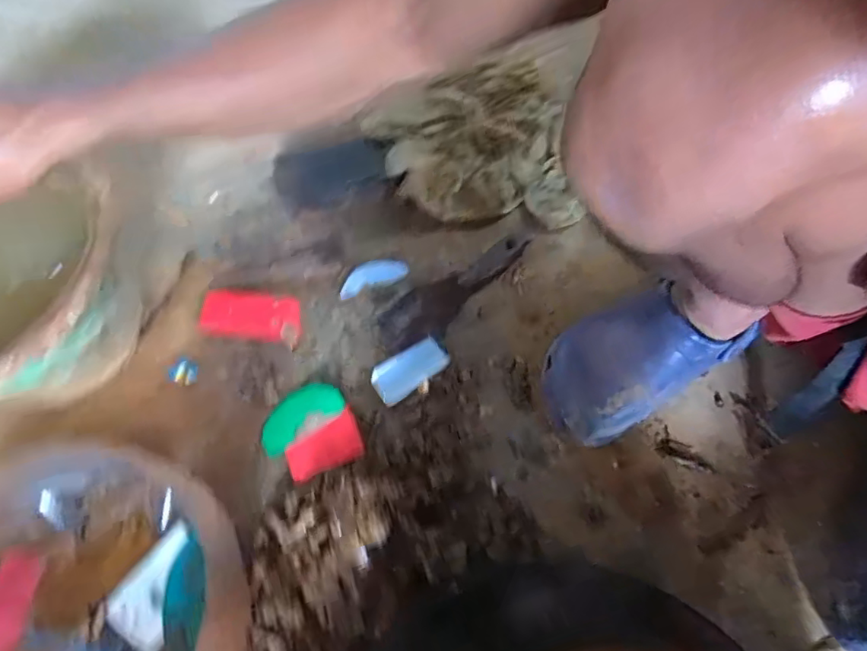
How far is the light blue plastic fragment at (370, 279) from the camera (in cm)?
63.2
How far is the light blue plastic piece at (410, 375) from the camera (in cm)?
57.5
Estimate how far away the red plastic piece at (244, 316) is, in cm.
61.4
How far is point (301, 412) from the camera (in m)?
0.558
